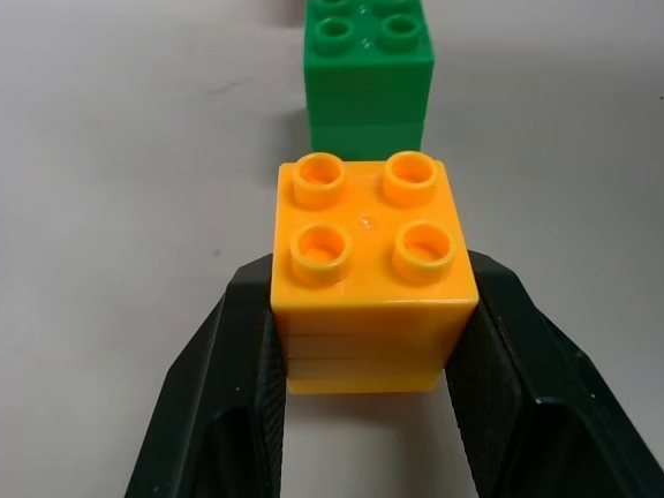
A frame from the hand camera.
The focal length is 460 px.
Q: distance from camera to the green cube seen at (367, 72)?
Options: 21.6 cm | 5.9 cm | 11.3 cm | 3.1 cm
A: 11.3 cm
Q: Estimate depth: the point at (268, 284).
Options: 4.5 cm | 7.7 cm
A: 7.7 cm
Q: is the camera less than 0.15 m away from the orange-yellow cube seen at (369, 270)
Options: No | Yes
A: Yes
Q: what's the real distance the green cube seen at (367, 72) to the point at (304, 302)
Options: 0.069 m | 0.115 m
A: 0.069 m
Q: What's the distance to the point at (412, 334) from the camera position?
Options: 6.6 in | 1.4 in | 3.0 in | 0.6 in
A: 3.0 in
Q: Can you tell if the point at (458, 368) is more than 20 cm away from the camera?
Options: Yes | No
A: No
